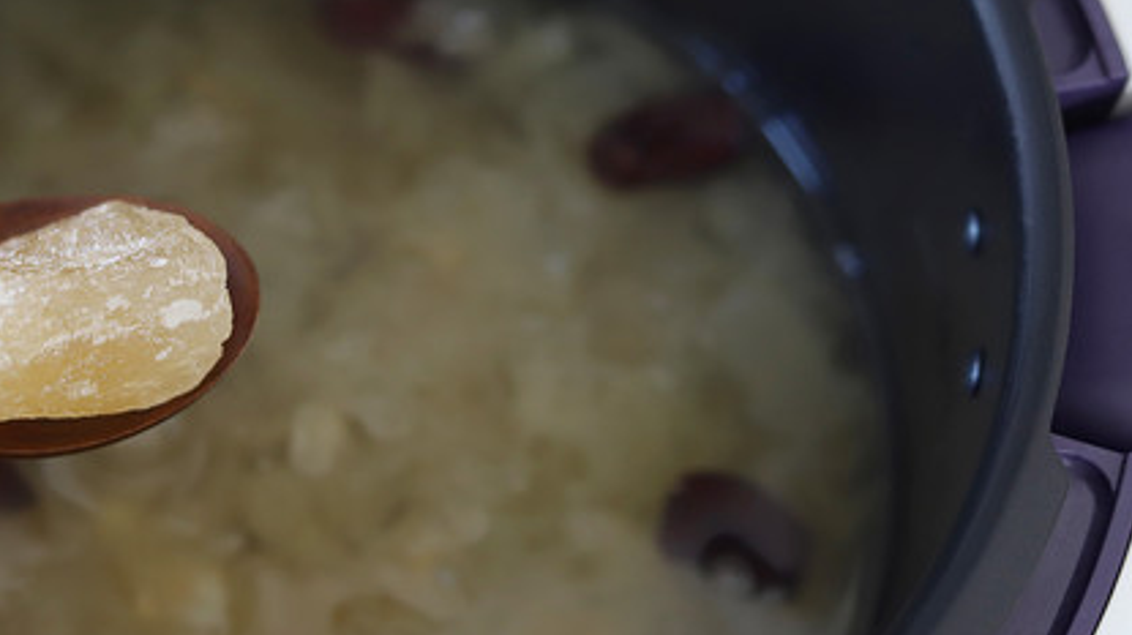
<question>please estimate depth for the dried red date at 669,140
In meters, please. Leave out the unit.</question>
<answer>0.46</answer>
